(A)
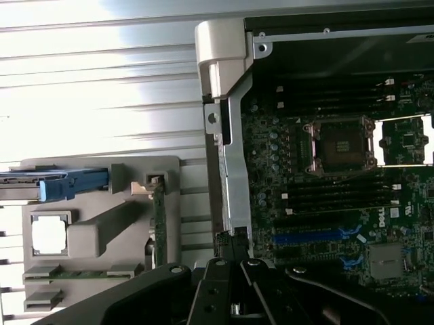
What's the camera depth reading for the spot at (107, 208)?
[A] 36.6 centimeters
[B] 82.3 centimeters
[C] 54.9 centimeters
A
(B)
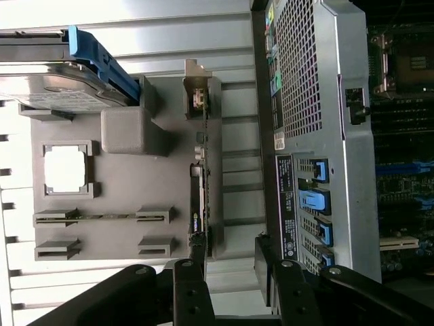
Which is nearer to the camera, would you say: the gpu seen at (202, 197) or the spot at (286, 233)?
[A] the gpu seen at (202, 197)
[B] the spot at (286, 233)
A
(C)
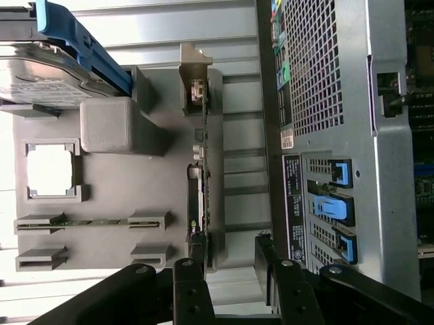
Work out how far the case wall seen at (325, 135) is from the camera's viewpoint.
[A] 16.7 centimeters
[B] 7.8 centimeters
A
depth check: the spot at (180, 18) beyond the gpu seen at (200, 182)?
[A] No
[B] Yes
B
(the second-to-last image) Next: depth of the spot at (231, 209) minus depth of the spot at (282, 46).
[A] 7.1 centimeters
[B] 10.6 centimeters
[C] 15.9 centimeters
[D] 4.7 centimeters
A
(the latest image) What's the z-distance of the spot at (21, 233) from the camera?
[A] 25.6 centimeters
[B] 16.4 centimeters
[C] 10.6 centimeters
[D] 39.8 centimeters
A
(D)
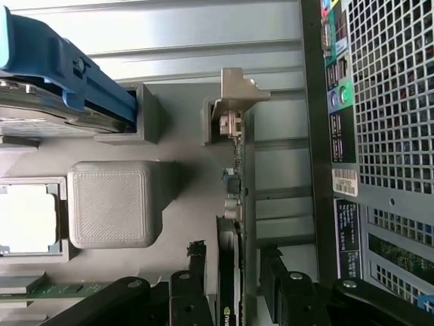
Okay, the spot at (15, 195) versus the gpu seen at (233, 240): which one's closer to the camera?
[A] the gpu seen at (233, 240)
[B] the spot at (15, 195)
A
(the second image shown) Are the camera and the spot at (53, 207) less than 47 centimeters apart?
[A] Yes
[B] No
A
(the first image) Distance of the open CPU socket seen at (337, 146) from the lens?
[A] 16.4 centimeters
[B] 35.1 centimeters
B
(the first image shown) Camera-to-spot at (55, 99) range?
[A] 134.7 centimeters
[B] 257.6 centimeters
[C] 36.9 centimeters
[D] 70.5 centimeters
C
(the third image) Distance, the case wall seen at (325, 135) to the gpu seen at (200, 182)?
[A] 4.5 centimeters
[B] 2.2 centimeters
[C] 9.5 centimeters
C
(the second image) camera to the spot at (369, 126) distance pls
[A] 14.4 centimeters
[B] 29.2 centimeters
A
